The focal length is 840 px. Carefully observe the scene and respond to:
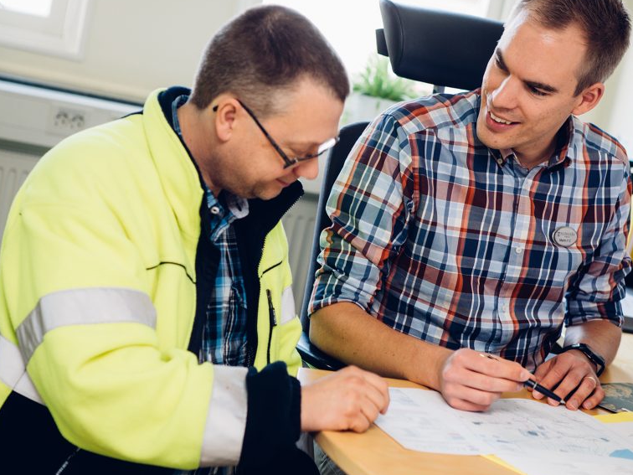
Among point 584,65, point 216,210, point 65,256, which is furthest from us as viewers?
point 584,65

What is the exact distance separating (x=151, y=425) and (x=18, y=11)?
7.07 feet

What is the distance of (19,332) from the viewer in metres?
1.04

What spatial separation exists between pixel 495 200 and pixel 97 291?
0.87 m

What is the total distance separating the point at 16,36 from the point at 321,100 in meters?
1.92

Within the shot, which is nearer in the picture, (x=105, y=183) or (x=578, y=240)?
(x=105, y=183)

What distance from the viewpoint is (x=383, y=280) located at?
5.41 ft

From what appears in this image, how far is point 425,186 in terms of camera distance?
5.21 feet

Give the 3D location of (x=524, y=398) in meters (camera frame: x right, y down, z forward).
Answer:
(0.34, 0.26, 1.35)

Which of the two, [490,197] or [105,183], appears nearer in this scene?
[105,183]

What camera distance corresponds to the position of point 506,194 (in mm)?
1621

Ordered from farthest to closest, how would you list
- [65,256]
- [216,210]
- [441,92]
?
[441,92], [216,210], [65,256]

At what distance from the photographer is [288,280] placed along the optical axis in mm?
1438

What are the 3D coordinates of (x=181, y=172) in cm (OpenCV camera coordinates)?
(-19, -9, 117)

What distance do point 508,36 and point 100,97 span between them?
1.59 meters

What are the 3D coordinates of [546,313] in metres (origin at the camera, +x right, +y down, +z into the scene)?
(0.46, 0.15, 1.67)

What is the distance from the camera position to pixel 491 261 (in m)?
1.60

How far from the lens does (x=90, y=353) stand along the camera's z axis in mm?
982

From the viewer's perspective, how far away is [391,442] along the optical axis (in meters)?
1.06

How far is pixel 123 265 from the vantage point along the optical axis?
1043 millimetres

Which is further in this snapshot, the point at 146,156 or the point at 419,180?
the point at 419,180

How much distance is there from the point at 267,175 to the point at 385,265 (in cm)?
48

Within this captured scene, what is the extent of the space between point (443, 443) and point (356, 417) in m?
0.12
